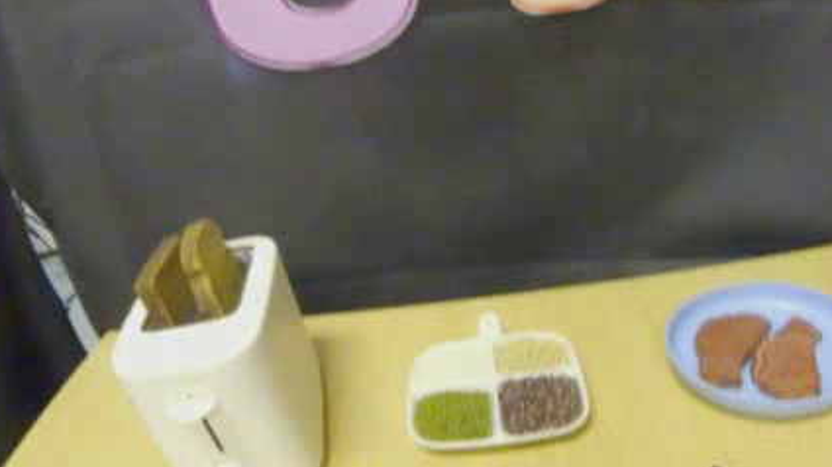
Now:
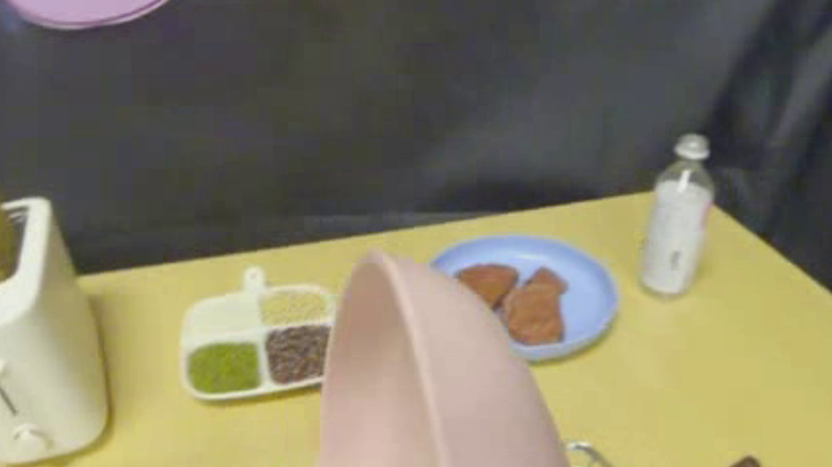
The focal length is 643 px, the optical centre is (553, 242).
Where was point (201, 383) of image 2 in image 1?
[426, 431]
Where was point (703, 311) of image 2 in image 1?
out of view
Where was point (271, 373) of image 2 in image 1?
[504, 424]
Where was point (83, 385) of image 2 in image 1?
[299, 426]
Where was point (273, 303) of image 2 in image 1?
[509, 351]
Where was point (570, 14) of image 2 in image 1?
[805, 42]
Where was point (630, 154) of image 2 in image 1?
out of view
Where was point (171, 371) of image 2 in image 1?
[395, 417]
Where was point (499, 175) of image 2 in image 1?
[749, 216]
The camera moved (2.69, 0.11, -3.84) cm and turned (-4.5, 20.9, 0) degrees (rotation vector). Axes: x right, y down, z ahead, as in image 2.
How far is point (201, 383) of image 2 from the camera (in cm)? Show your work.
Match in image 1: (426, 431)
Lens distortion: too large to triangulate
Estimated depth ~ 50.5 cm
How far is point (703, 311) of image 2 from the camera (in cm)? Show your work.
Match in image 1: out of view, so can't triangulate
Estimated depth ~ 70.8 cm
